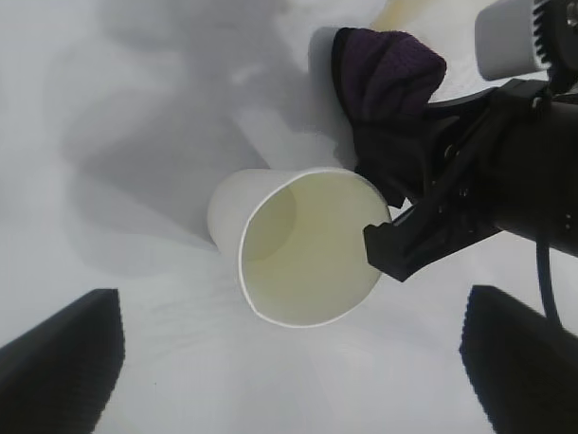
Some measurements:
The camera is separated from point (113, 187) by 22.6 cm.
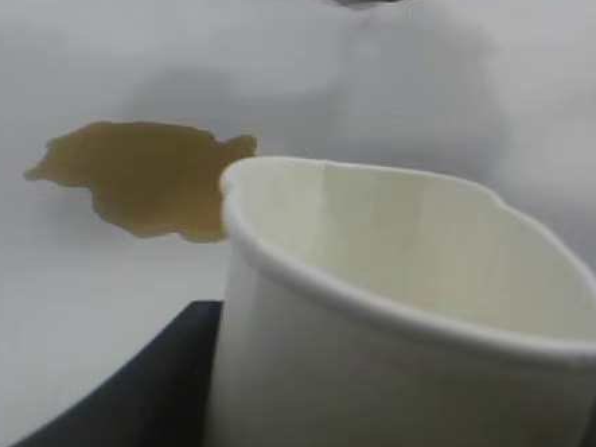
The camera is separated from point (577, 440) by 7.6 cm.
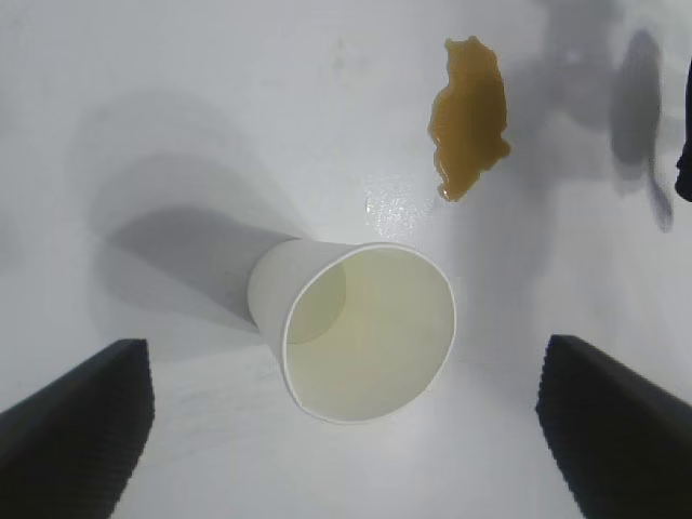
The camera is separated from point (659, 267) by 37.1 cm.
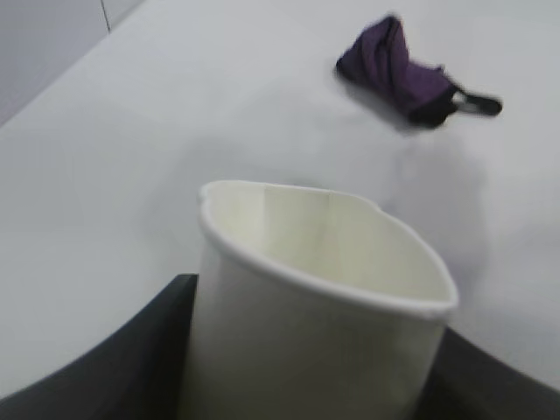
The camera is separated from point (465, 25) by 39.6 cm.
